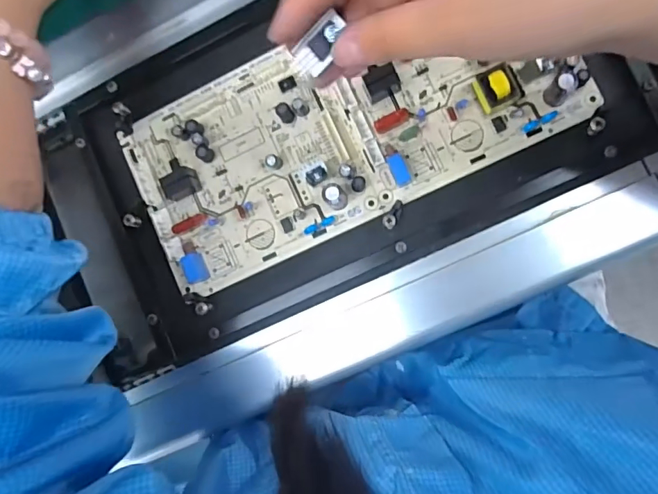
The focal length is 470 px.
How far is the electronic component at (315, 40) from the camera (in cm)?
20.7
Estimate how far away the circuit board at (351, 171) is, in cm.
29.6
